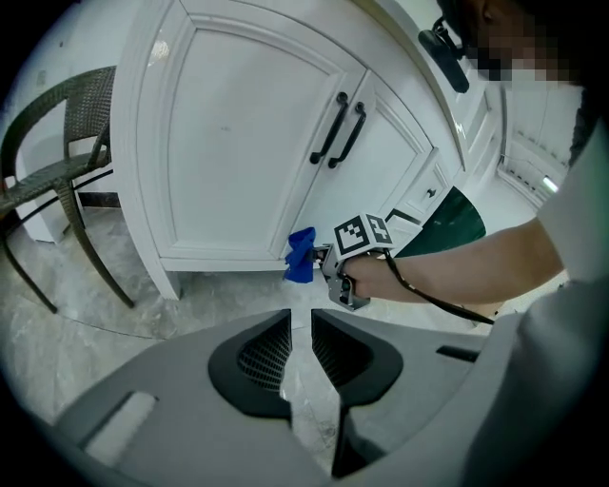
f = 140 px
Point (334, 168) and the cabinet doors @ (248, 143): which one is nearer to the camera? the cabinet doors @ (248, 143)
What's the distance to point (415, 130) from the camera position? around 22.7 cm
Point (334, 168) and point (415, 130): distance? around 22.7 cm
